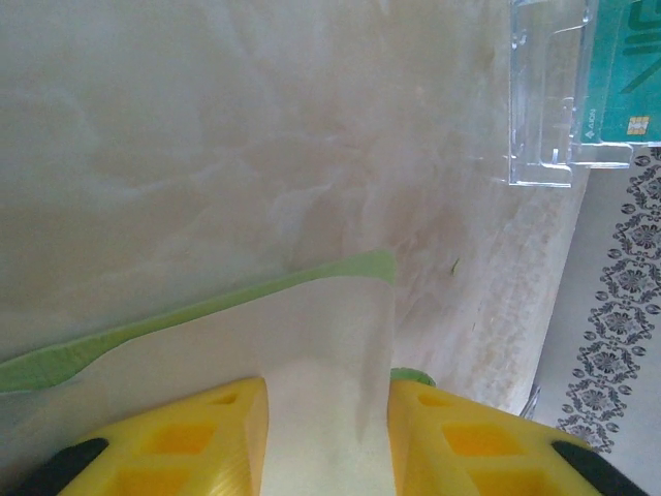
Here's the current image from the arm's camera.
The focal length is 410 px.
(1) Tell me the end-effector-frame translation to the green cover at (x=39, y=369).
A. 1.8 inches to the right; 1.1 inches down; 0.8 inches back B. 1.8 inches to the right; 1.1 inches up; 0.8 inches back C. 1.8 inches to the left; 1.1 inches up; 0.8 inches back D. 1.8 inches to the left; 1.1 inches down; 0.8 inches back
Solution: C
